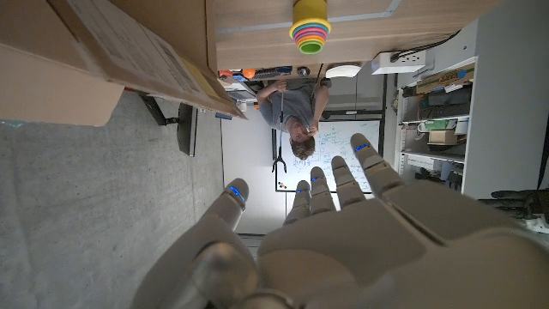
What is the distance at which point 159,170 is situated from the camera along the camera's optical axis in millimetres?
1466

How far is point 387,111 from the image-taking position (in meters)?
2.272

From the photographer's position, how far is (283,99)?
166.6 cm

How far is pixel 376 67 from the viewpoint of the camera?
25.41 inches

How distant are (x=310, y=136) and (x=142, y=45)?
1.481 meters

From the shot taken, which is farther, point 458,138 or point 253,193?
point 253,193

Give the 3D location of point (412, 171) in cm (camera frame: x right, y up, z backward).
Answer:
(158.7, -7.7, -220.4)

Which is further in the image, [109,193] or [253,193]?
[253,193]

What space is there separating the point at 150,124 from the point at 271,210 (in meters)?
1.769

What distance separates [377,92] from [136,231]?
267.9cm

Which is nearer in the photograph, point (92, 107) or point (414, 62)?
point (92, 107)

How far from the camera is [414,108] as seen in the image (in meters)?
2.106

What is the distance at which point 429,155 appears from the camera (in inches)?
69.92

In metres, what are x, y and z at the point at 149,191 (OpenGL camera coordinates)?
(-0.902, -0.183, -1.362)

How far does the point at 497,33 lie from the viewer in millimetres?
1188

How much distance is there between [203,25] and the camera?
33.9 cm

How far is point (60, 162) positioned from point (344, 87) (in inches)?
99.25

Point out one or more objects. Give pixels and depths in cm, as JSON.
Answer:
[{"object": "stacked coloured cups", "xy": [310, 31], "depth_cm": 37.3}, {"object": "box wall", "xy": [102, 59], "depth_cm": 11.2}]
